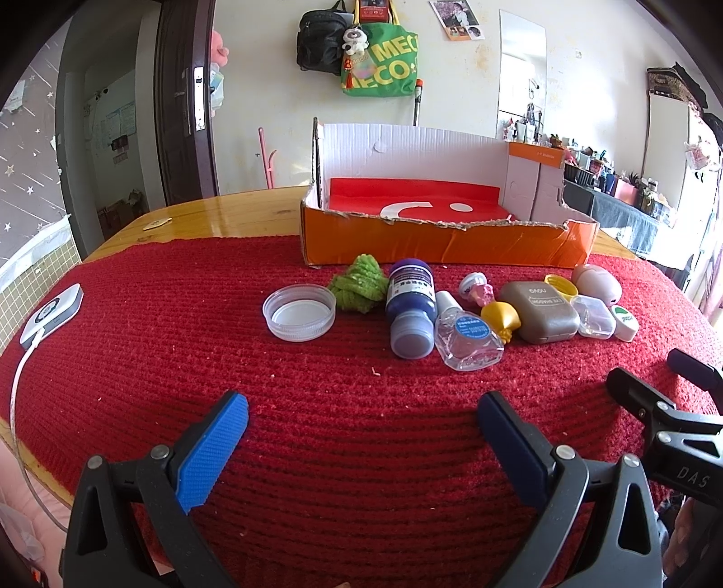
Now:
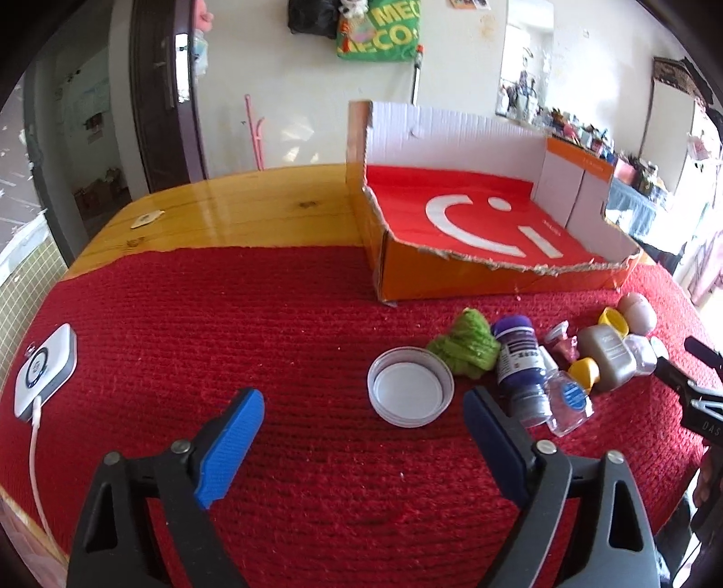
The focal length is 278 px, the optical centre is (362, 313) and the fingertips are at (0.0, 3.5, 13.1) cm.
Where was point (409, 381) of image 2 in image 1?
[304, 311]
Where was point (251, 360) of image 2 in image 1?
[198, 299]
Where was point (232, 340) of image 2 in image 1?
[191, 289]
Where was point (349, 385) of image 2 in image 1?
[259, 314]
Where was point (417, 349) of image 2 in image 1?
[315, 286]
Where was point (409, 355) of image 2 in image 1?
[309, 292]
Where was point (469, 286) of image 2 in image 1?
[382, 248]
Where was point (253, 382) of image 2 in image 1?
[193, 311]
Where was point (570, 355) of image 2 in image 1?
[483, 301]
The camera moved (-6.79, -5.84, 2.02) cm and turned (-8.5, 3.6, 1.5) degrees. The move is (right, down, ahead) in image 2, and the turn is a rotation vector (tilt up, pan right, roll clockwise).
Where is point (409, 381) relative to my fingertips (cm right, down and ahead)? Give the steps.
In image 1: (304, 311)
Lens distortion: small
With the camera's turn undone = (304, 311) rotated by (8.5, -3.6, -1.5) degrees = (284, 271)
Parallax in x = 284 - 409 = -125 px
Pixels from centre = 284 - 362 = -78 px
Depth = (focal length * move right - pixels from centre * move ahead) / parallax = (278 * (-6.79) - (-78) * 2.02) / (-125) = (-1887.62 - (-157.56)) / (-125) = -1730.06 / (-125) = 13.8 cm
Right of the camera = (x - centre x) * depth / focal length = (409 - 362) * 13.8 / 278 = 2.3 cm
Down from the camera = (y - centre y) * depth / focal length = (381 - 313) * 13.8 / 278 = 3.4 cm
From the fingertips = (right, down, depth) - fingertips = (2.3, 3.4, 13.8) - (0.0, 3.5, 13.1) = (2.3, -0.1, 0.7) cm
Between the fingers? maybe
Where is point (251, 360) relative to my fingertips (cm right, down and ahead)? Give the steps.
In image 1: (198, 299)
Lens distortion: significant, but it mostly cancels in the depth
With the camera's turn undone = (198, 299) rotated by (8.5, -3.6, -1.5) degrees = (169, 260)
Parallax in y = 260 - 360 = -100 px
Pixels from centre = 260 - 313 = -53 px
Depth = (focal length * move down - pixels from centre * move ahead) / parallax = (278 * (-5.84) - (-53) * 2.02) / (-100) = (-1623.52 - (-107.06)) / (-100) = -1516.46 / (-100) = 15.2 cm
Right of the camera ≈ -6.4 cm
Down from the camera ≈ 2.7 cm
From the fingertips = (right, down, depth) - fingertips = (-6.4, 2.7, 15.2) - (0.0, 3.5, 13.1) = (-6.4, -0.8, 2.1) cm
Between the fingers? no
